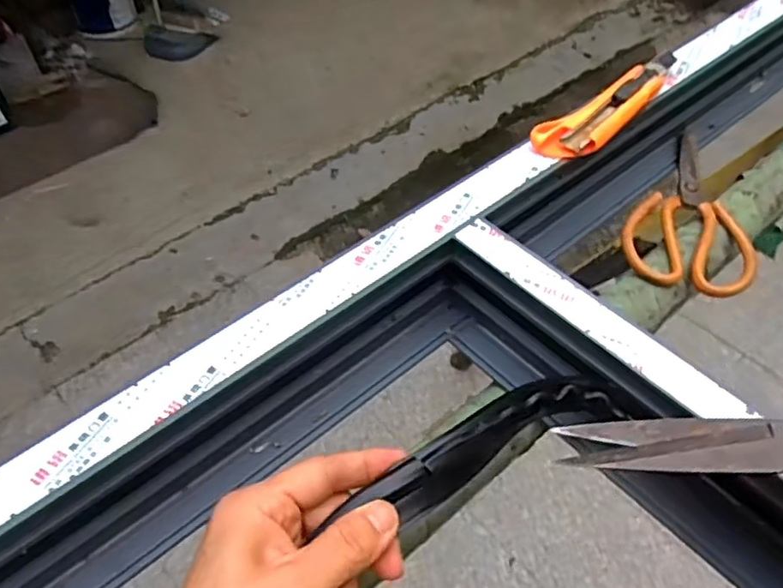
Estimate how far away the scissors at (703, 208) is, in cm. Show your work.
Edges: (679, 141), (755, 277)
Actual span across the view ≈ 13.3 cm
Span in the image = √((755 − 679)² + (277 − 141)²) = 156 px
Focal length ≈ 650 px
Distance from the camera = focal length × actual span ÷ span in the image = 650 × 13.3 ÷ 156 = 55.4 cm
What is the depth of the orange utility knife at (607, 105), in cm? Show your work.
Edges: (531, 149), (673, 62)
Actual span across the view ≈ 13.3 cm
Span in the image = √((673 − 531)² + (149 − 62)²) = 167 px
Distance from the camera = focal length × actual span ÷ span in the image = 650 × 13.3 ÷ 167 = 51.8 cm
